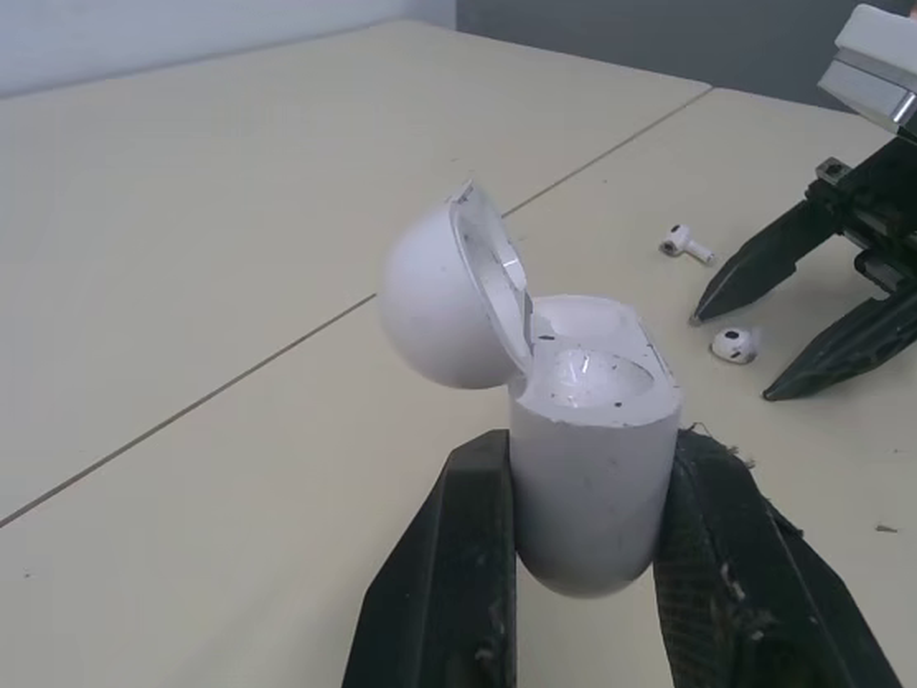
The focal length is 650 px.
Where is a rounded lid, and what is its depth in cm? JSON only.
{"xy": [456, 304], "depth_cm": 7.0}
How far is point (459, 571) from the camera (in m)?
0.064
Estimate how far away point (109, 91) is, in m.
0.508
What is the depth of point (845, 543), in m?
0.204
